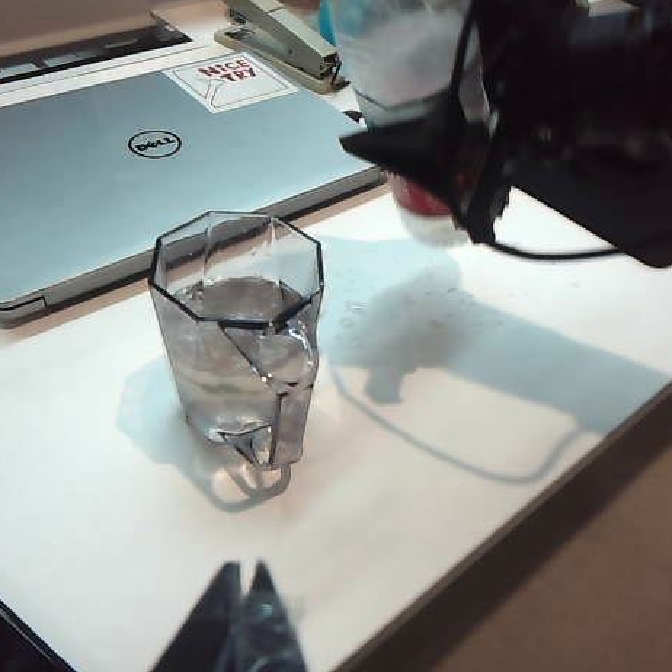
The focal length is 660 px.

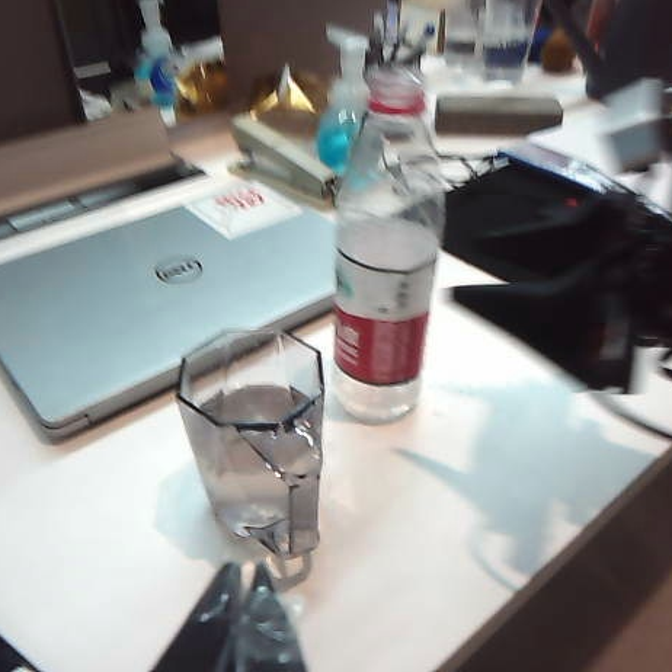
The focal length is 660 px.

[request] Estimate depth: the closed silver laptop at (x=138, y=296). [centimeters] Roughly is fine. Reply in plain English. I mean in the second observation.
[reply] About 54 cm from the camera.
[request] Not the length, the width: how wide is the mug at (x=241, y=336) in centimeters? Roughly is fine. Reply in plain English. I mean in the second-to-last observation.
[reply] roughly 7 cm
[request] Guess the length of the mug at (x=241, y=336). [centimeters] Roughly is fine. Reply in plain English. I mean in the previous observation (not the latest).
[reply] It measures roughly 13 cm.
